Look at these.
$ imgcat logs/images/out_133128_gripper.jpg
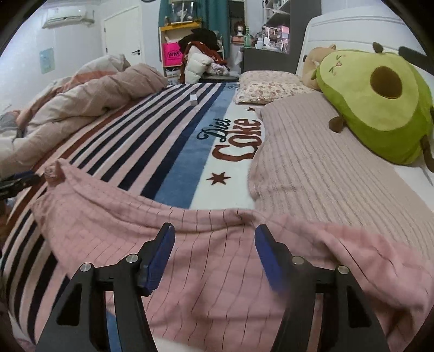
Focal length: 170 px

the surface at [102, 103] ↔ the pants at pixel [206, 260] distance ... 80.4cm
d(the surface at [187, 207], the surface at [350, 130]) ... 38.4cm
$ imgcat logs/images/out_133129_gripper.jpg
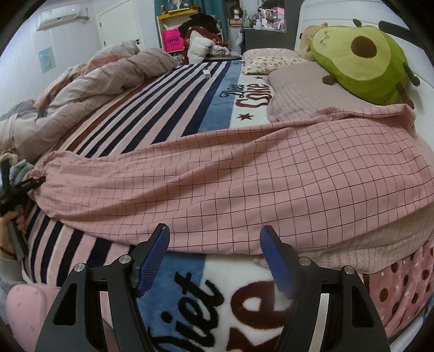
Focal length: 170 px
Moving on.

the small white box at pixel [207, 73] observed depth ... 67.4cm
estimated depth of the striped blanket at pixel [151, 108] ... 48.8cm
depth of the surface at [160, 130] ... 37.0cm
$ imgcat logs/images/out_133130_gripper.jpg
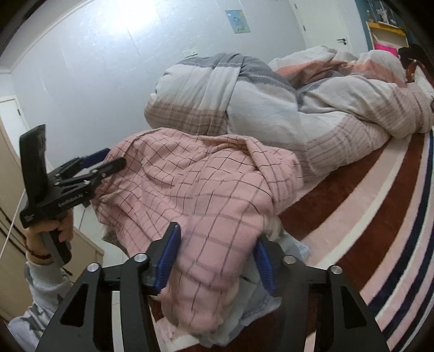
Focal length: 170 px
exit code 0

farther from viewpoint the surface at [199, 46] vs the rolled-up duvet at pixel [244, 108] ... the surface at [199, 46]
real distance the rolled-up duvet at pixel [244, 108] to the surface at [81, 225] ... 204.9cm
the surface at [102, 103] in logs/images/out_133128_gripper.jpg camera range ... 58.1cm
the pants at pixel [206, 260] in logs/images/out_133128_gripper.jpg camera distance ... 14.6cm
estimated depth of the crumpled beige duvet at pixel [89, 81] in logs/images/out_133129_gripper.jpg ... 51.2cm
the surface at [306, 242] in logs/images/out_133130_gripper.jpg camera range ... 24.5cm
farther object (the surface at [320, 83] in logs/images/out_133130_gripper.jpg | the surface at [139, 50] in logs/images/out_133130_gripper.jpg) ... the surface at [139, 50] in logs/images/out_133130_gripper.jpg
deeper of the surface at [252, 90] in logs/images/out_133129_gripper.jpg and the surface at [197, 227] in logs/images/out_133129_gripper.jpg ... the surface at [252, 90] in logs/images/out_133129_gripper.jpg
